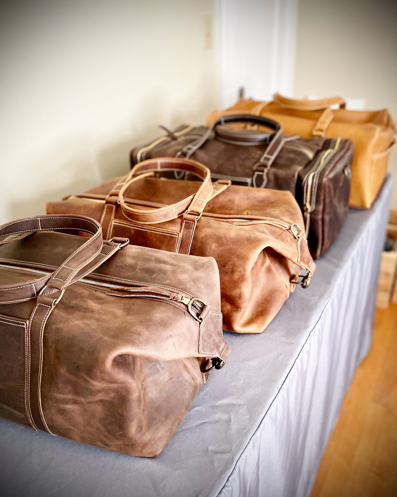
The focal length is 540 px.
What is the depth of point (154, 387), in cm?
72.2
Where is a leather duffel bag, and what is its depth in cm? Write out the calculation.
Location: (209, 231)
Edges: (48, 203), (308, 279)
Apparent size = sqrt((308 - 48)**2 + (279 - 203)**2) = 271 px
Real size ~ 47.0 cm
Depth = focal length * real size / apparent size = 540 * 47.0 / 271 = 93.7 cm
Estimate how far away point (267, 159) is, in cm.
111.4
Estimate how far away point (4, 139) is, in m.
1.032
